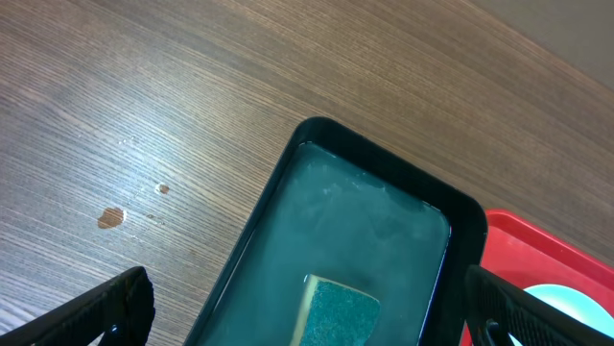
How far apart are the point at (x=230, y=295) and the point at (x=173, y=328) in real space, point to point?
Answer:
1.8 in
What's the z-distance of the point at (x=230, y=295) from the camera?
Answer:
9.5 in
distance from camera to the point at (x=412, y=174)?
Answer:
10.7 in
